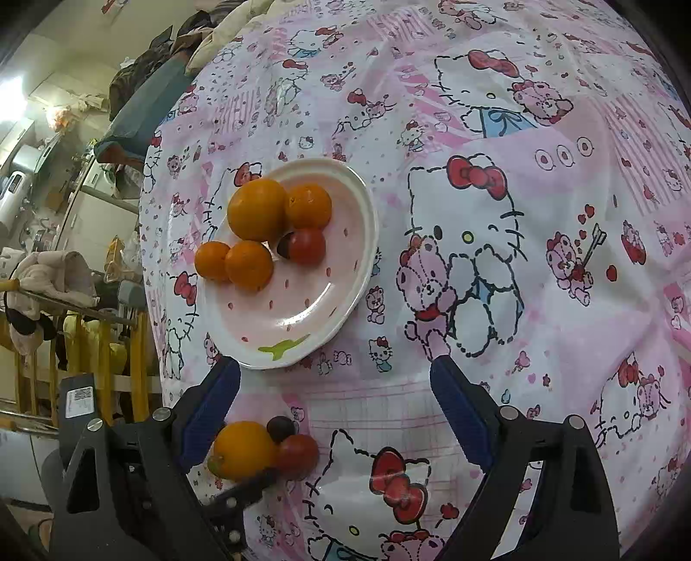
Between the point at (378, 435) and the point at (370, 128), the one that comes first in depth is the point at (378, 435).
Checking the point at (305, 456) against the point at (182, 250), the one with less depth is the point at (305, 456).
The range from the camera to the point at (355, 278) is 0.188 metres.
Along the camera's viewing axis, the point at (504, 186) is 0.141 metres out.
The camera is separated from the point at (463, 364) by 0.140 metres.
